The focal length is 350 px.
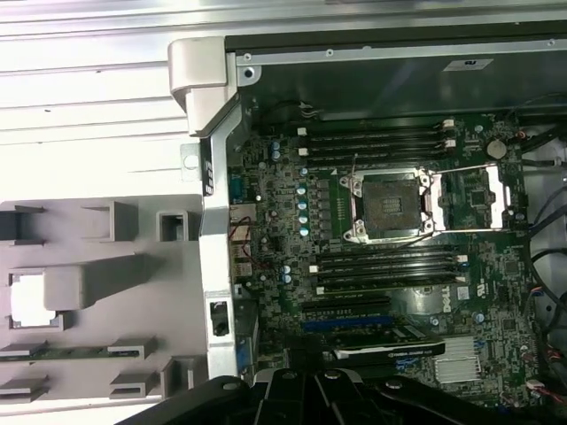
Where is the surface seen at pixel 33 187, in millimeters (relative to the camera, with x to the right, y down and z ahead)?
(-268, -32, 371)

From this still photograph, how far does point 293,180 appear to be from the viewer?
1.177 feet

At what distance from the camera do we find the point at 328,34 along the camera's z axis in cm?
21.1

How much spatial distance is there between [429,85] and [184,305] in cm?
30.9

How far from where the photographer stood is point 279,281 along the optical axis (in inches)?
13.95

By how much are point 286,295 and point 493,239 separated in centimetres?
22.3

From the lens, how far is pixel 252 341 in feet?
0.866

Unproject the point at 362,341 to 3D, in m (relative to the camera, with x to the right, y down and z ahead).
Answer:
(0.067, 0.105, 0.296)

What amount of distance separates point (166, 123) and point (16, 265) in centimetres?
21.5

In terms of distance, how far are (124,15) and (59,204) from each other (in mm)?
217

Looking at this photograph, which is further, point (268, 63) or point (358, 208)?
point (358, 208)

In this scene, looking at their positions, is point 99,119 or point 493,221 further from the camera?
point 99,119

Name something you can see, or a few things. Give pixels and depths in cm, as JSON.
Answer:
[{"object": "memory stick", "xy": [72, 353], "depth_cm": 34.7}, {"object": "cpu", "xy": [31, 300], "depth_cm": 34.6}]

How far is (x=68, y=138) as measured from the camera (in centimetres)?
37.4

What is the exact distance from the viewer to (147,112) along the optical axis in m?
0.377

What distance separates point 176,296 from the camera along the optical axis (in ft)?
1.196

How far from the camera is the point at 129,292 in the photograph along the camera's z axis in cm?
36.3
